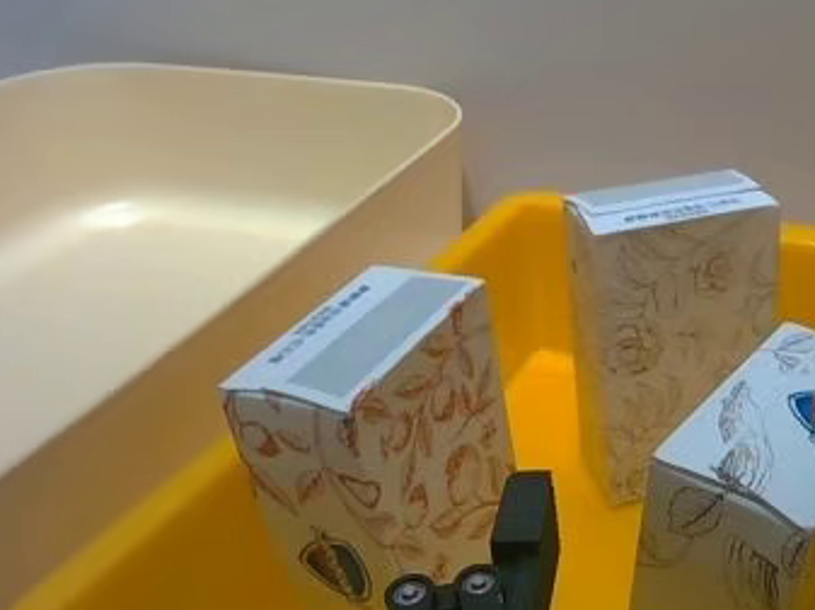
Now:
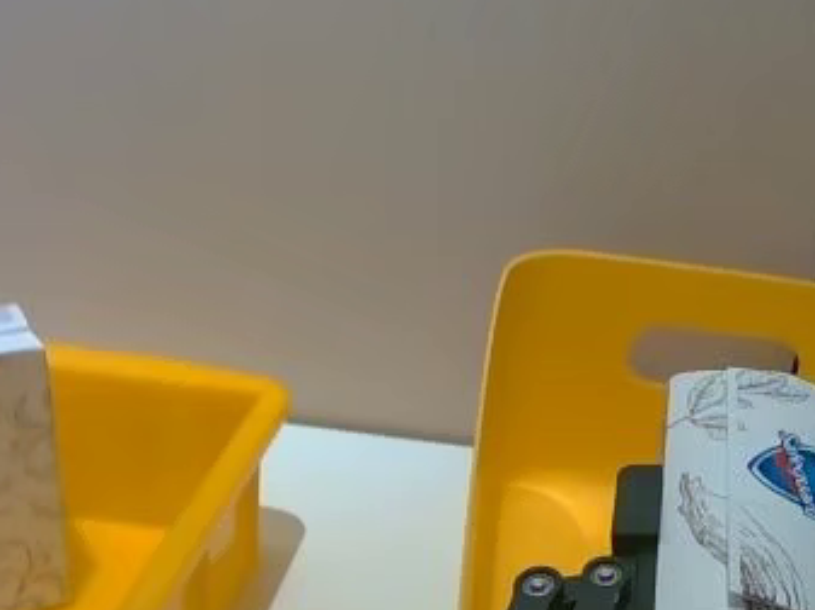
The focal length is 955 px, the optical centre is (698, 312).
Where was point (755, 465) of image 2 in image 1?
moved
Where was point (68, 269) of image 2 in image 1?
[710, 157]
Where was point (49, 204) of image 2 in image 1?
[699, 93]
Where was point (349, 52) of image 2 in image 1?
out of view
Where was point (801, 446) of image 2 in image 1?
moved
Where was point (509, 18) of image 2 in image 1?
out of view
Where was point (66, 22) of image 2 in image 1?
out of view
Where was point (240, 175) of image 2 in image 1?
out of view
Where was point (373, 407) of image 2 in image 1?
out of view
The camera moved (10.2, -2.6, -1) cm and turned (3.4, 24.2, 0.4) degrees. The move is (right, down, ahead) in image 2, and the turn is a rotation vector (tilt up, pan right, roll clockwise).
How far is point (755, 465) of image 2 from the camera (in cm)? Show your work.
Same point in image 1: it moved, so can't triangulate
Estimated depth ≈ 16.3 cm
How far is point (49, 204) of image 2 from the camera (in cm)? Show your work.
Same point in image 1: (699, 93)
Lens distortion: too large to triangulate
Estimated depth ≈ 40.3 cm
